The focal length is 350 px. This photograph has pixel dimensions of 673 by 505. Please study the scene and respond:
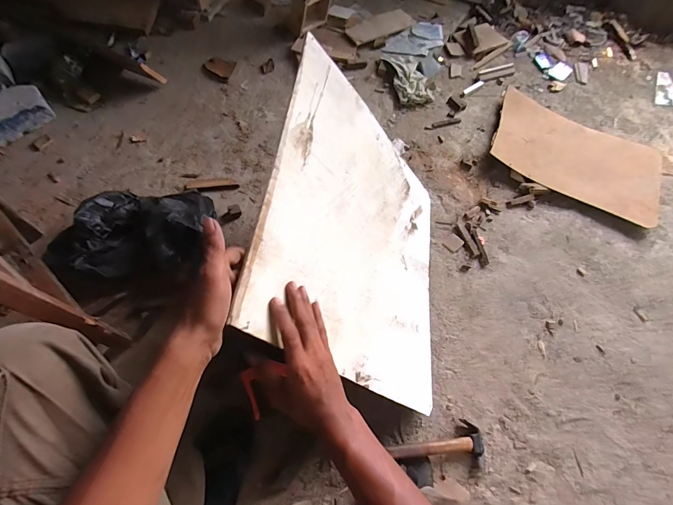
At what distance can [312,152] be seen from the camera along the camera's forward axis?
573mm

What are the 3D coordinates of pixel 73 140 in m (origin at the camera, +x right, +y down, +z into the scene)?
(-0.740, -0.316, 0.984)

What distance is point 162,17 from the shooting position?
123.4 cm

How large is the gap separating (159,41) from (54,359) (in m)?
1.267

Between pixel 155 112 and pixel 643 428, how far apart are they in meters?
1.525

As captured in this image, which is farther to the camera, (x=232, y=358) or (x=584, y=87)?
(x=584, y=87)

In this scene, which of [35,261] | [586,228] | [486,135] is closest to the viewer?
[35,261]

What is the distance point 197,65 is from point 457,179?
0.948 m

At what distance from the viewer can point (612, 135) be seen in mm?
1210

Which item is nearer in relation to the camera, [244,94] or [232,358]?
[232,358]

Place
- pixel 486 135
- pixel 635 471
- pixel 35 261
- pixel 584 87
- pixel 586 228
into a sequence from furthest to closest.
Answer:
1. pixel 584 87
2. pixel 486 135
3. pixel 586 228
4. pixel 635 471
5. pixel 35 261

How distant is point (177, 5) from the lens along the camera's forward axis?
1.252 meters

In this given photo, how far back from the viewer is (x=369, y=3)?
1442 millimetres

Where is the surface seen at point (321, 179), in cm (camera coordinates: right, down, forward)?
(-2.5, -12.1, 58.1)

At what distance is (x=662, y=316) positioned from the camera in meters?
0.918

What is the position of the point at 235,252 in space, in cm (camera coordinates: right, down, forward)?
(-11.6, 0.0, 40.2)

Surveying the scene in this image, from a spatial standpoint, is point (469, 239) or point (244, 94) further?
point (244, 94)

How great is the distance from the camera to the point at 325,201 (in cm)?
57.6

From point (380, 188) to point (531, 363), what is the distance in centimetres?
55.9

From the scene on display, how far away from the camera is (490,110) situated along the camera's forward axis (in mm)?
1232

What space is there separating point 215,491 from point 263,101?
1032mm

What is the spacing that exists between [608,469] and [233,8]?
1.796 m

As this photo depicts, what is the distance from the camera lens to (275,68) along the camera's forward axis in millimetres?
1184
